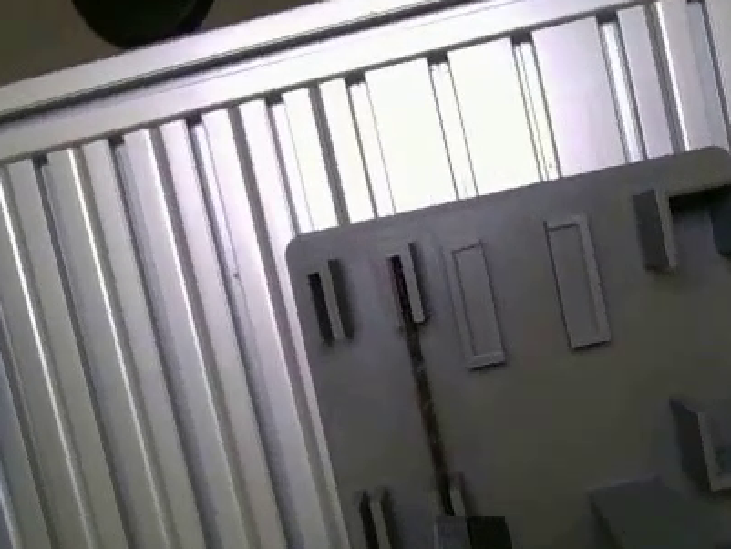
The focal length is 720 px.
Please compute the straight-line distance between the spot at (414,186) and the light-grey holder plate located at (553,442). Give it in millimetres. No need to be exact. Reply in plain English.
The actual distance between the spot at (414,186) and the light-grey holder plate located at (553,442) is close to 134 millimeters.
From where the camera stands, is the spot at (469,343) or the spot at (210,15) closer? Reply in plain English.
Between the spot at (210,15) and the spot at (469,343), the nearer to the camera turns out to be the spot at (469,343).
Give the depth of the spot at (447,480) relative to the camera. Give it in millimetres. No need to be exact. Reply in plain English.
The distance between the lens and the spot at (447,480) is 322 millimeters.
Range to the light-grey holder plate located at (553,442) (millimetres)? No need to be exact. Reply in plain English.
The range from the camera to the light-grey holder plate located at (553,442) is 324 millimeters.
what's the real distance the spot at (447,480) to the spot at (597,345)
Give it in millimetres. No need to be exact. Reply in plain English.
The vector from the spot at (447,480) to the spot at (597,345) has a length of 92 millimeters.
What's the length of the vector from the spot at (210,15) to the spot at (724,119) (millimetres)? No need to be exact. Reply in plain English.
Taking depth into account, the spot at (210,15) and the spot at (724,119) are 1055 millimeters apart.
